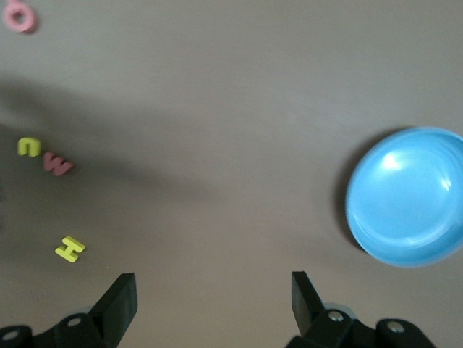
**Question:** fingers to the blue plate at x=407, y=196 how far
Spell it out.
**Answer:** three hundred fifty-six millimetres

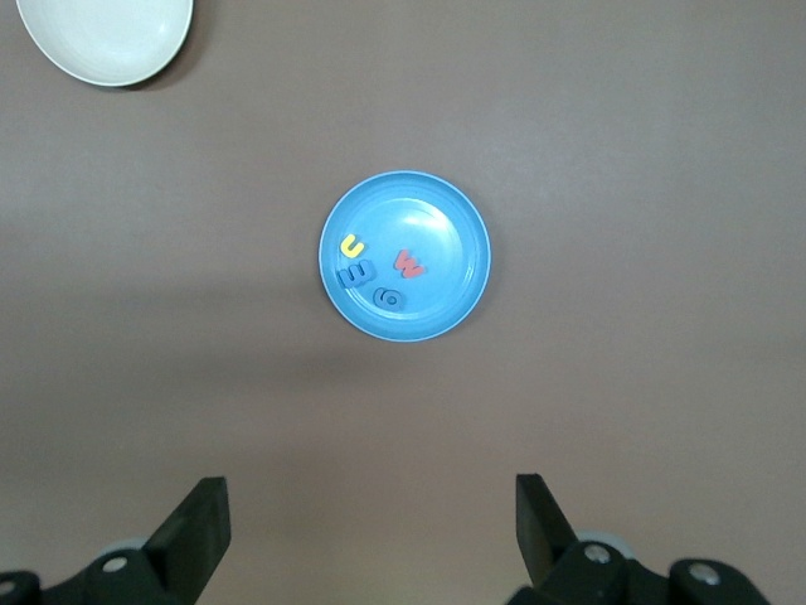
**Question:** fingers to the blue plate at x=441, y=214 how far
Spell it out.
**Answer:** four hundred thirty-nine millimetres

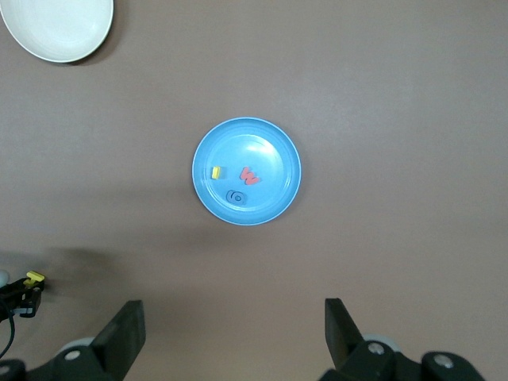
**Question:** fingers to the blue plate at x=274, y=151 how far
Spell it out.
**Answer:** four hundred twenty-seven millimetres

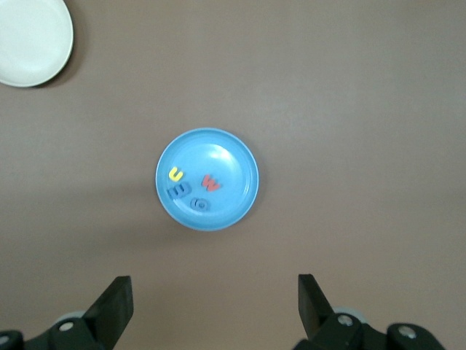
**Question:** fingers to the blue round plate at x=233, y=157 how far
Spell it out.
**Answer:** four hundred millimetres

